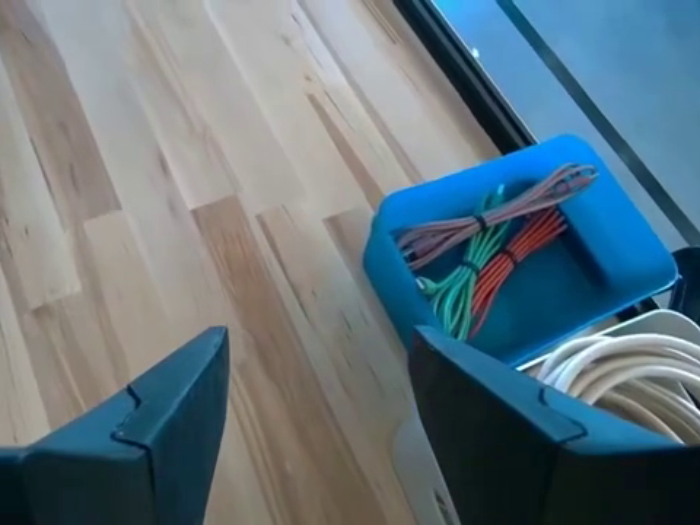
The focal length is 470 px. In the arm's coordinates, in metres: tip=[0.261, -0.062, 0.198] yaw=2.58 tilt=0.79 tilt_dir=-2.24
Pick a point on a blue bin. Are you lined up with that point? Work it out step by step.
Blue bin: at (506, 250)
Spot straight below the gripper: (263, 430)
Gap right in the image ≈ 0.178 m
Gap up in the image ≈ 0.128 m
Image right, in the arm's axes = (cos(yaw), sin(yaw)) = (cos(2.58), sin(2.58)) = (-0.846, 0.533)
Image up, in the arm's axes = (-sin(yaw), cos(yaw)) = (-0.533, -0.846)
Move = gap right × image right + gap up × image up = 0.178 × (-0.846, 0.533) + 0.128 × (-0.533, -0.846) = (-0.219, -0.013) m
Goal = tip + move = (0.261, -0.062) + (-0.219, -0.013) = (0.042, -0.075) m
Length of the move = √((-0.219)² + (-0.013)²) = 0.219 m
Lined up (within 0.02 m)? 0.219 ≥ 0.02, so no
